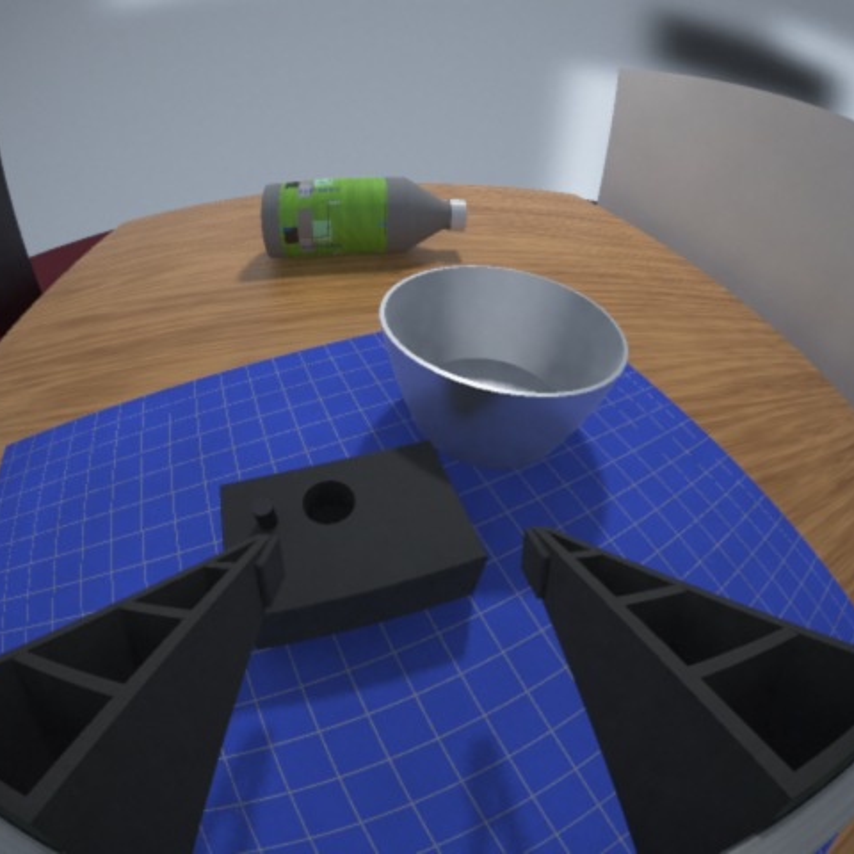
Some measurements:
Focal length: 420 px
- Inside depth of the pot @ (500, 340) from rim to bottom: 4.9cm
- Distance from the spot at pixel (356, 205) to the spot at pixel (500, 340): 17.7cm
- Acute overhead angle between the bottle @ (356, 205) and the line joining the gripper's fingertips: 3°
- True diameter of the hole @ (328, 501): 1.7cm
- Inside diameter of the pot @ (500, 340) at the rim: 10.1cm
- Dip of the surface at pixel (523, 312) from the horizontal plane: 75°
